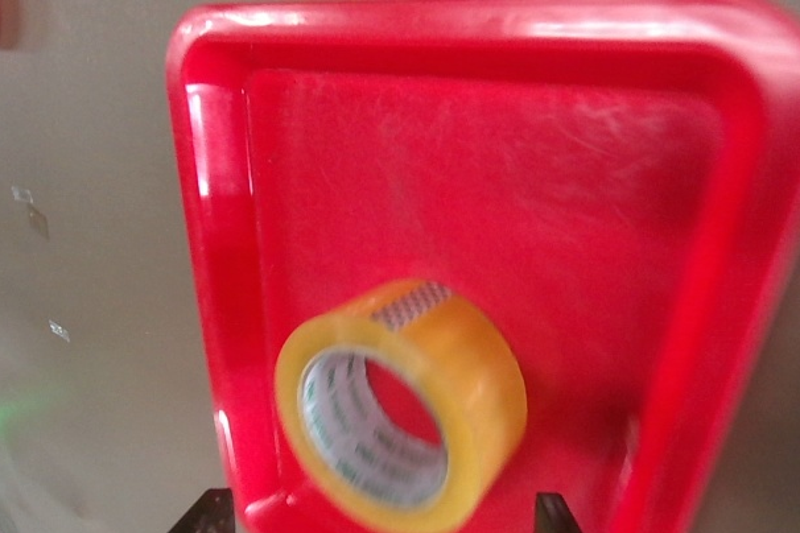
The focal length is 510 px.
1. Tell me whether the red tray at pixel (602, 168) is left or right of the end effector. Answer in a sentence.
Pretty sure it's right.
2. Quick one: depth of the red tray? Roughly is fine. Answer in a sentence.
The camera is 18 cm from the red tray.
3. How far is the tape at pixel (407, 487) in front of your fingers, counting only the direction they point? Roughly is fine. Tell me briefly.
Still 8 cm.
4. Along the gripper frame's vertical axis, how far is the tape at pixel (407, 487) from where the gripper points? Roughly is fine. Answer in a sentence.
The gripper should go 3 cm down.
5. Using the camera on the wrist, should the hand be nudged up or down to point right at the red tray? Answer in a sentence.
That's a move up.
